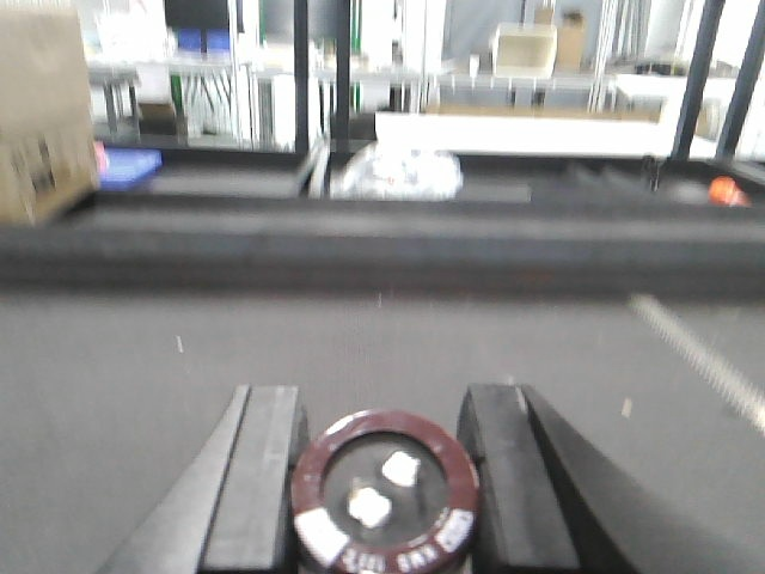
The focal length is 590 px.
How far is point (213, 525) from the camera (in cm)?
8.0
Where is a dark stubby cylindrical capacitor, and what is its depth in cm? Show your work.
Position in the image: (386, 484)
Endpoints: (292, 492), (477, 492)
Size in the image = 477 - 292 = 185 px
Real size ~ 2.8 cm
Distance = focal length * real size / size in the image = 590 * 2.8 / 185 = 8.9 cm
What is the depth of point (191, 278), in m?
0.664
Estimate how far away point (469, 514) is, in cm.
8.7
